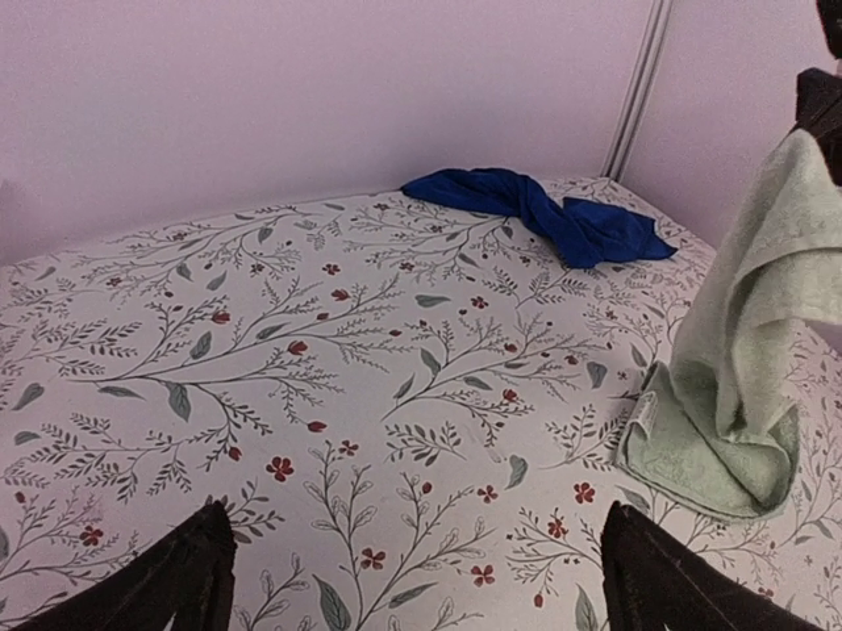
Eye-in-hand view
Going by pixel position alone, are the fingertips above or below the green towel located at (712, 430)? below
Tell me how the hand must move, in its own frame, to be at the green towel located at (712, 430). right: 9.5 inches, down: 5.3 inches, forward: 6.7 inches
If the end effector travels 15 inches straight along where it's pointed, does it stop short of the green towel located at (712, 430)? nope
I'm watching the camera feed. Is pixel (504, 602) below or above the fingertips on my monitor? below
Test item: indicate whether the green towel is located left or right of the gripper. right
